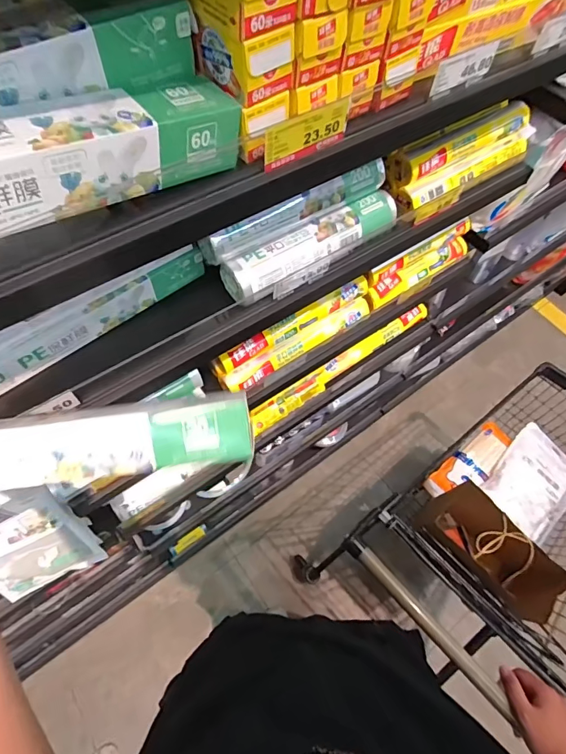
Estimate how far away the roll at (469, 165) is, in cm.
65.9
